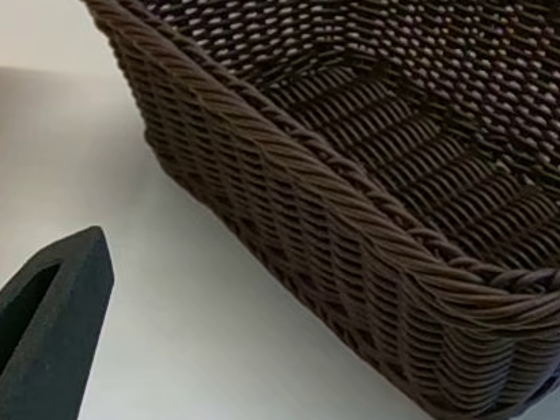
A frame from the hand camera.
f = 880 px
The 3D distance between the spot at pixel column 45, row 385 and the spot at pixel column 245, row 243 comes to 33.6cm.
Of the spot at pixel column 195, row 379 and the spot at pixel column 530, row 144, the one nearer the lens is the spot at pixel column 195, row 379.
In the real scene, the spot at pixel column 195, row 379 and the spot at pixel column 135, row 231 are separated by 10.8cm, point to point.
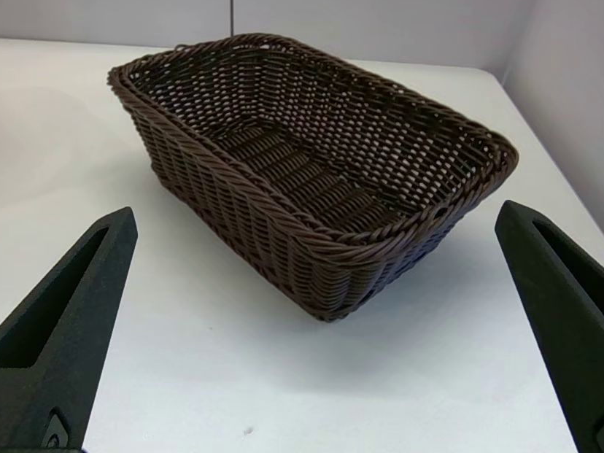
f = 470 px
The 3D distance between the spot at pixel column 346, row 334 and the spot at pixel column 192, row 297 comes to 12.6cm.
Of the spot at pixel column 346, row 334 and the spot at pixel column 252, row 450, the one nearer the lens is the spot at pixel column 252, row 450.
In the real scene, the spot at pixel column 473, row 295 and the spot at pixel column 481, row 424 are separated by 11.9cm, point to point.
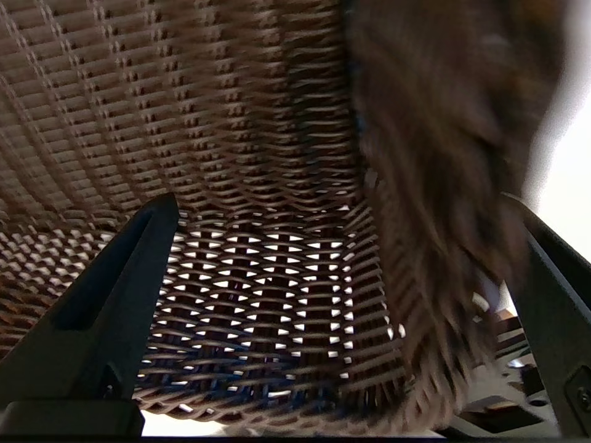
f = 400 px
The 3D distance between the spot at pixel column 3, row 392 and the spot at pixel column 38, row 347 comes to 0.9cm.
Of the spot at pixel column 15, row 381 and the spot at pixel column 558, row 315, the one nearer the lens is the spot at pixel column 15, row 381.
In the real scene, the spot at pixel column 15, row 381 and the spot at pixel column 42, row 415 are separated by 1.0cm, point to point.
